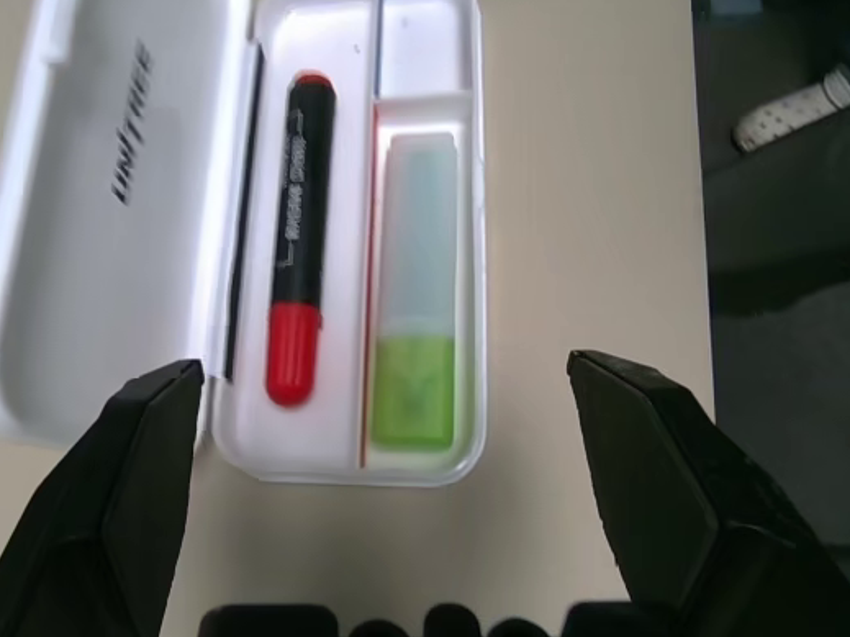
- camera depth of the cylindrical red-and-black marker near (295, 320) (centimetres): 21
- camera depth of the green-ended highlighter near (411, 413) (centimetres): 21
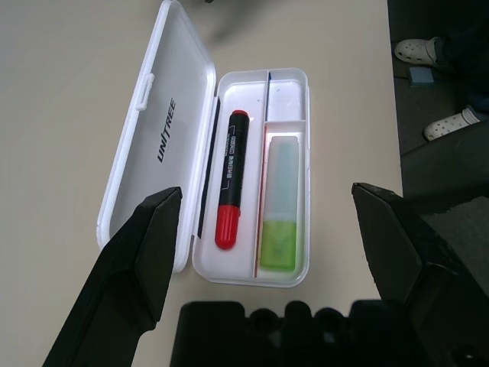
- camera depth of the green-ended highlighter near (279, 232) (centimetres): 23
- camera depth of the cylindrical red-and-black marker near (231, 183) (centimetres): 25
